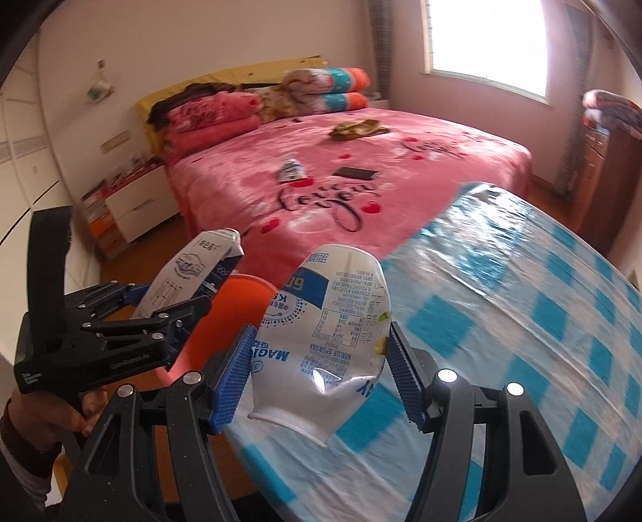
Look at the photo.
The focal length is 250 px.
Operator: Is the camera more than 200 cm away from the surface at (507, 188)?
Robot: No.
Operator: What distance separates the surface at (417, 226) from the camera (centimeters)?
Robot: 49.5 cm.
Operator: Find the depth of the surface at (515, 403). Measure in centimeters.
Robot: 5.1 cm.
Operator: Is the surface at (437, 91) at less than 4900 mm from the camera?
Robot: Yes.
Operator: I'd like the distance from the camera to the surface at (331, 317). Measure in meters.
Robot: 0.106 m.
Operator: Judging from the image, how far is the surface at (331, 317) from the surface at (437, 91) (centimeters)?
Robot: 303.1 cm.
